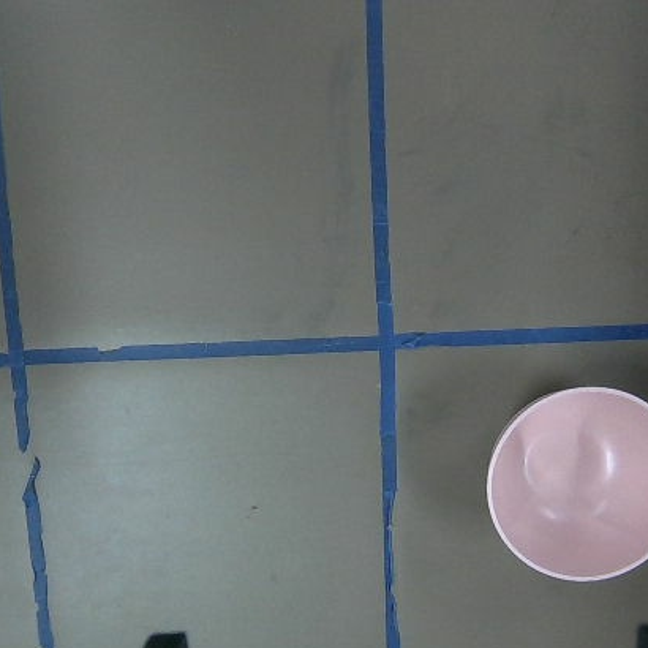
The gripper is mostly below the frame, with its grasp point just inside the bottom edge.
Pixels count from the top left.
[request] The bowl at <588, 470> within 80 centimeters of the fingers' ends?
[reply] yes
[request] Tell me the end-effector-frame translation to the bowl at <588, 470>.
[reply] 13.9 centimeters to the right, then 3.4 centimeters down, then 32.2 centimeters forward
